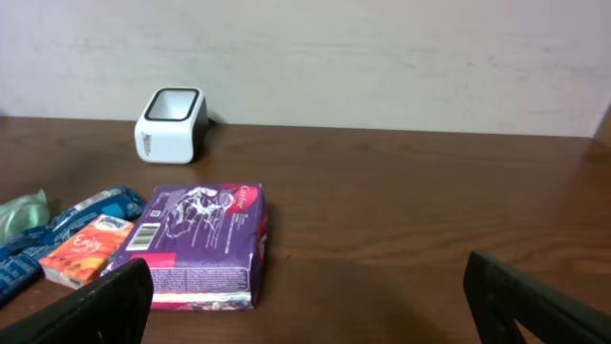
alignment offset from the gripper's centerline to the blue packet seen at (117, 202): Left by 210 mm, then down by 105 mm.
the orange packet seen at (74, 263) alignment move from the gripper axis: Left by 202 mm, then down by 116 mm.
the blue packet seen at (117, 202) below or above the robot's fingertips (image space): Above.
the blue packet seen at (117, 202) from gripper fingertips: 327 mm.
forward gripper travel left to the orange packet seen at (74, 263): 139 mm.
